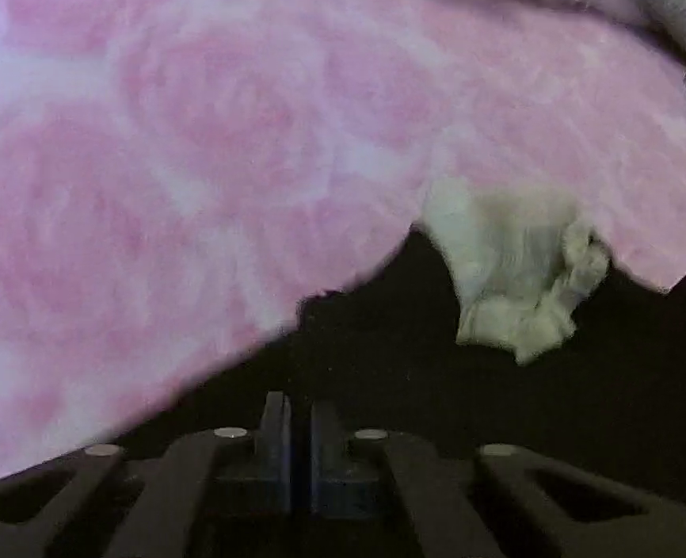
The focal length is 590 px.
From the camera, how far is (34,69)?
0.27m

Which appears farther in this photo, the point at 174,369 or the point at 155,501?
the point at 174,369

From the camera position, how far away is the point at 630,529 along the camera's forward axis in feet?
0.22

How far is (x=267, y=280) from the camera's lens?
0.826 feet

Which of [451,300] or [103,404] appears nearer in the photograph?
[103,404]

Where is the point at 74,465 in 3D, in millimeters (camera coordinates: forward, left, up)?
(85, 42, -30)

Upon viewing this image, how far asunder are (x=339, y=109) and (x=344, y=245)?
10.7 cm

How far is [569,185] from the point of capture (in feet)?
1.34

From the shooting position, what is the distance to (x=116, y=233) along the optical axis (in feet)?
0.77

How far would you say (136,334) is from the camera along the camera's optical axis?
211mm

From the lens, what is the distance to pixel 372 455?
0.10 metres

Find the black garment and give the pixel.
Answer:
[599,434]

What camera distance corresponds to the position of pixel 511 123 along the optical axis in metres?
0.43

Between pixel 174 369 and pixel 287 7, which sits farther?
pixel 287 7

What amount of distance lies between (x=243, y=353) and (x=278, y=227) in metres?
0.07

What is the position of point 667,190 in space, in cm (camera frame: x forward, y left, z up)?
(48.3, -29.5, 7.9)

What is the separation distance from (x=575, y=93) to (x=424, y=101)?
0.21 meters

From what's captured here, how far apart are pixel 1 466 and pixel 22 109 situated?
17.4 cm
